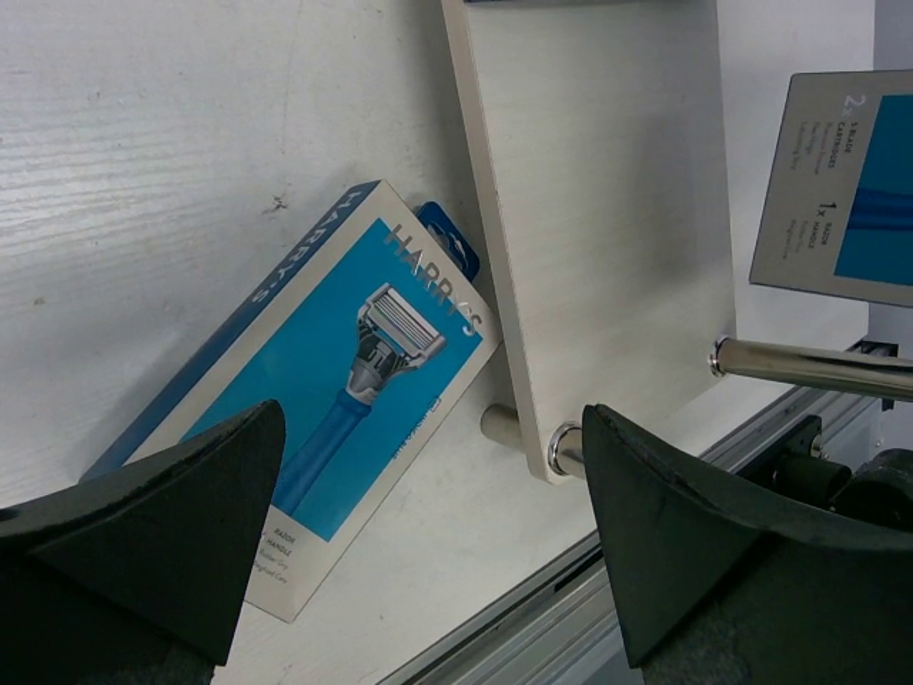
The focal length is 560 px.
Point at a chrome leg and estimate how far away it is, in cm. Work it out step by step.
Location: (812, 364)
Opposite edges: (809, 386), (815, 348)
Size in pixels = sqrt((815 - 809)^2 + (386 - 348)^2) = 38 px
Real size ≈ 2.4 cm
Distance = focal length * real size / size in pixels = 560 * 2.4 / 38 = 35.4 cm
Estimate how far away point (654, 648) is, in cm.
9.7
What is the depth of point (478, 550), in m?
0.38
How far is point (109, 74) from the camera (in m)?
0.23
